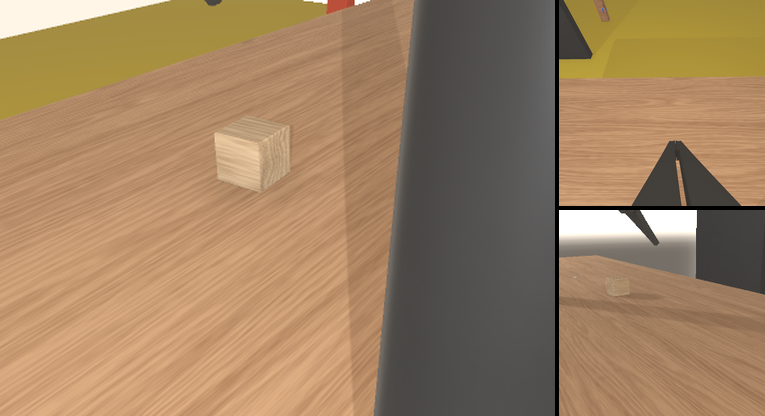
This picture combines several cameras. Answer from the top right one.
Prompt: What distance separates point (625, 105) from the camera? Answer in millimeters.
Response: 354 millimeters.

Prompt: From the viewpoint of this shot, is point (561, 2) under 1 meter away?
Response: No.

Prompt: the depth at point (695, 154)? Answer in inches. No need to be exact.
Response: 11 inches.

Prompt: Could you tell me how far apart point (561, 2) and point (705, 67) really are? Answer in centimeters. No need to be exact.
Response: 156 centimeters.

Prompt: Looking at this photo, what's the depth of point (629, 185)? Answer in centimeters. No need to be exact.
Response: 26 centimeters.

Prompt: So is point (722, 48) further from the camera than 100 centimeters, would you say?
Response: Yes.

